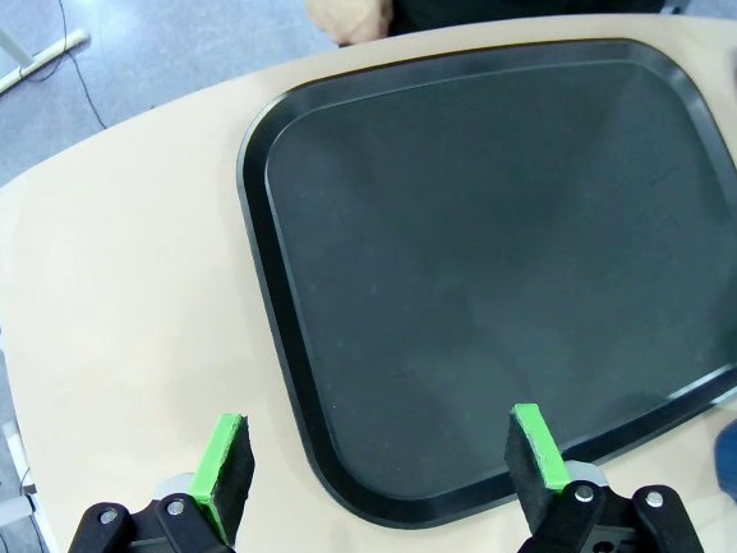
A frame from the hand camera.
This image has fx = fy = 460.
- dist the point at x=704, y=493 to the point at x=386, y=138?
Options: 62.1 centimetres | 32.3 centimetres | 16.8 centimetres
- 32.3 centimetres
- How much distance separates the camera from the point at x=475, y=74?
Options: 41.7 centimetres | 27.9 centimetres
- 27.9 centimetres
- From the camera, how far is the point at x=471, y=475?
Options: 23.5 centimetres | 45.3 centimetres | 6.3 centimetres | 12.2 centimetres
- 23.5 centimetres
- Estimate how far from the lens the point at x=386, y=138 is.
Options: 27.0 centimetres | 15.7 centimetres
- 27.0 centimetres
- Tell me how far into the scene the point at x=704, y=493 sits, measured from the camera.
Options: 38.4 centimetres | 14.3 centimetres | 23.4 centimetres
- 23.4 centimetres
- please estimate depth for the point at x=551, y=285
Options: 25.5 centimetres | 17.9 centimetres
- 25.5 centimetres
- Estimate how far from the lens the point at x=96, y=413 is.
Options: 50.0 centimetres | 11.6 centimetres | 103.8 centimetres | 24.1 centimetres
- 24.1 centimetres
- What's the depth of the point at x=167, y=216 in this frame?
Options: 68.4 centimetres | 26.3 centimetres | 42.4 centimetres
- 26.3 centimetres
